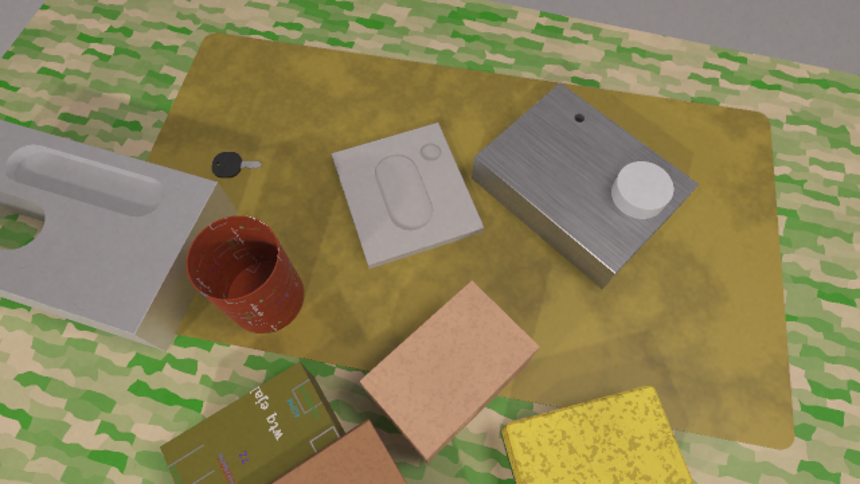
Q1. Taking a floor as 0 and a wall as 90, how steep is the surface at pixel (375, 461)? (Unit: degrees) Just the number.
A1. 18

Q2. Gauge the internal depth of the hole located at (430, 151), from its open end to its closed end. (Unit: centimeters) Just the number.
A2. 0.4

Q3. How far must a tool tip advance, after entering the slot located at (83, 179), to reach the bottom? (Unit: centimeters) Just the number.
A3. 1.1

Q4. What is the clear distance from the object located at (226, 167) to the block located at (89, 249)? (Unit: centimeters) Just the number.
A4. 2.6

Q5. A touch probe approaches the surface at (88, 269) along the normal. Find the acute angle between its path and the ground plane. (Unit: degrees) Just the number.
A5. 90

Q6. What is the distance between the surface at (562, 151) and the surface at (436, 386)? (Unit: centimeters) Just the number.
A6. 22.8

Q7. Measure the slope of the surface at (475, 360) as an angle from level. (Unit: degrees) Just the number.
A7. 0

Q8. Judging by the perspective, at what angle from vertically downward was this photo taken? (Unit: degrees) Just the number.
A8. 24

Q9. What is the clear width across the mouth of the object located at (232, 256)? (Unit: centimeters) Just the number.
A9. 6.1

